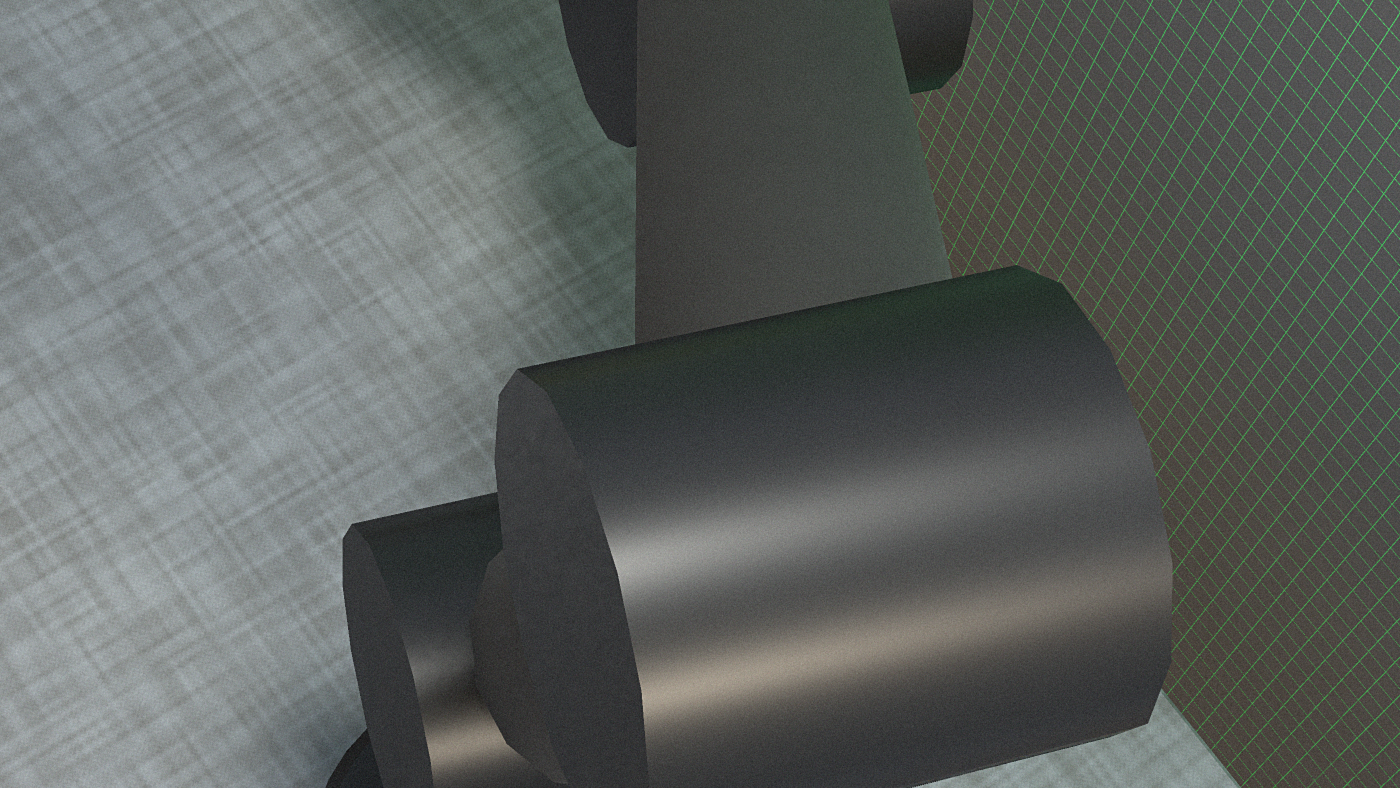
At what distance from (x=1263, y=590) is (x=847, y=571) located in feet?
1.813

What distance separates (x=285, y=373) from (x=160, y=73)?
0.369 feet

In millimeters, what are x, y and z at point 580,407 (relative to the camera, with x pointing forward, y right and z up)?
(485, -19, -2)

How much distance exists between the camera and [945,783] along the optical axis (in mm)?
911

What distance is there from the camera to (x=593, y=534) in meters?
0.477

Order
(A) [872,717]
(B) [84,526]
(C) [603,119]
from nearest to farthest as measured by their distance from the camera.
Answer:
1. (A) [872,717]
2. (C) [603,119]
3. (B) [84,526]

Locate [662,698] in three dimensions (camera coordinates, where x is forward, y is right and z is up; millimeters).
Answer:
(470, -6, -46)

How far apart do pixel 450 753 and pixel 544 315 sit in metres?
0.312

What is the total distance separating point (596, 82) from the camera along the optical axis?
0.828 m

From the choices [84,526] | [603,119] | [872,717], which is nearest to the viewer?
[872,717]

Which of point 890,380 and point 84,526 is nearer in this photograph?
point 890,380

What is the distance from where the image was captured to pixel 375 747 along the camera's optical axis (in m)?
0.735

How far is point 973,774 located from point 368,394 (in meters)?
0.215

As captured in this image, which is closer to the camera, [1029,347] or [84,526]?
[1029,347]

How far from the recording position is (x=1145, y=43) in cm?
90.7

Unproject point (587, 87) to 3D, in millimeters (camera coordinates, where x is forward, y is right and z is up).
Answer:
(838, -31, 83)

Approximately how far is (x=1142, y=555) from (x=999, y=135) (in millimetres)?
522

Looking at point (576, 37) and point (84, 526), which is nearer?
point (576, 37)

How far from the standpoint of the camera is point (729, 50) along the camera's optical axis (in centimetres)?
66.7

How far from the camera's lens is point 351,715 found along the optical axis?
89.1 centimetres

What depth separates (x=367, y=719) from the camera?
0.738m

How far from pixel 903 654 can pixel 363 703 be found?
28.2cm

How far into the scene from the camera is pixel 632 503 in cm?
47.3
